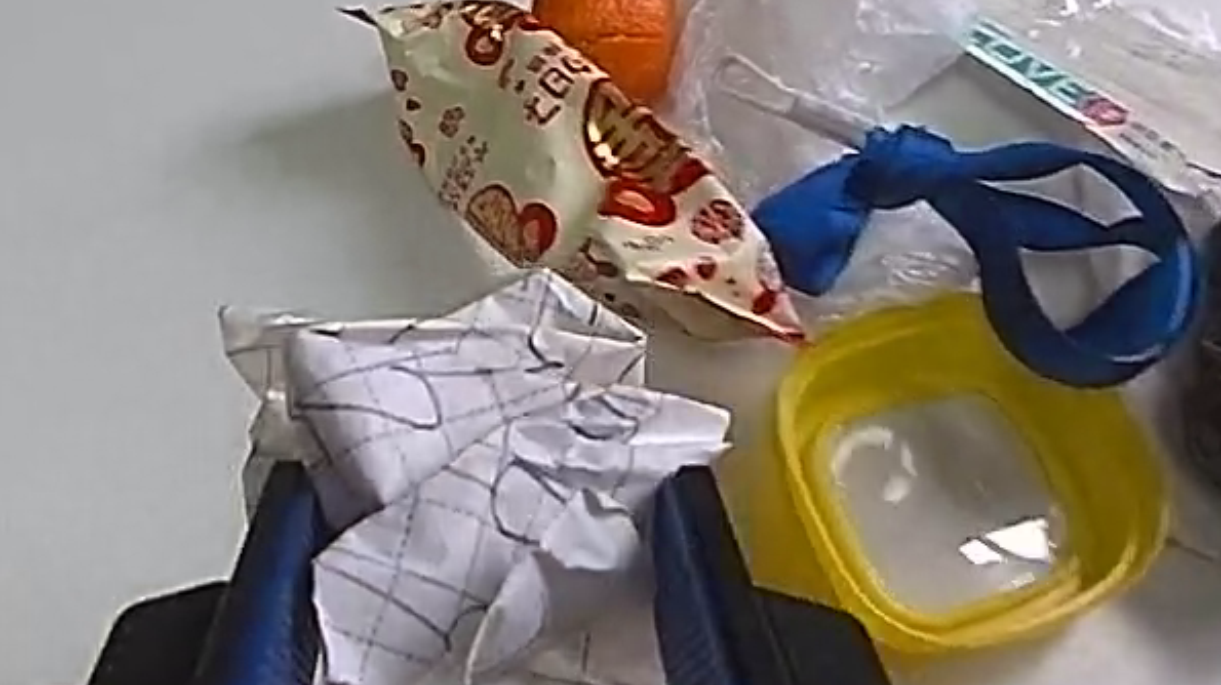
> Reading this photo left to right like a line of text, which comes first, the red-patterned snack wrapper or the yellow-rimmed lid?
the red-patterned snack wrapper
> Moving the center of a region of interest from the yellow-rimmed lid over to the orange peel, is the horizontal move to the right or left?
left
